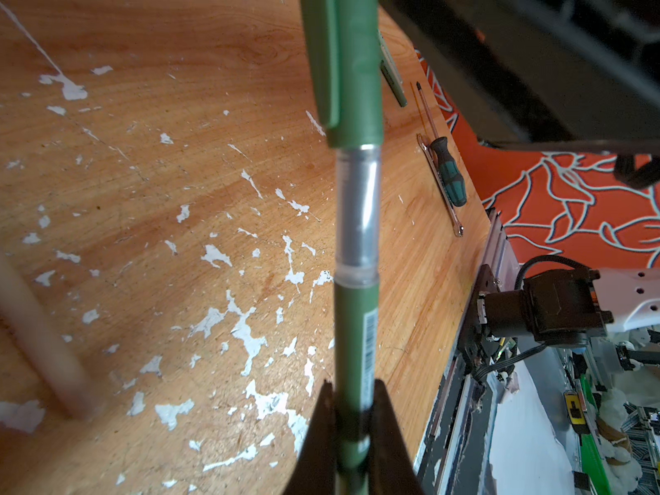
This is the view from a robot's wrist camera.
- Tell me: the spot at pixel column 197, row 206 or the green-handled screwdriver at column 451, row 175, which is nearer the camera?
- the spot at pixel column 197, row 206
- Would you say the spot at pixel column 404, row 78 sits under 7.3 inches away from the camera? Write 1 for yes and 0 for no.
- 0
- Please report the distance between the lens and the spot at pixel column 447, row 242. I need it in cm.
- 41.1 centimeters
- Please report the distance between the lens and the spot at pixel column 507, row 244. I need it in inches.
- 24.5 inches
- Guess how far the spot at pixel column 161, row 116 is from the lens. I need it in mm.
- 177 millimeters
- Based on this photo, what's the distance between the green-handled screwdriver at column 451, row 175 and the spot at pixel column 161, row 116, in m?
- 0.389 meters
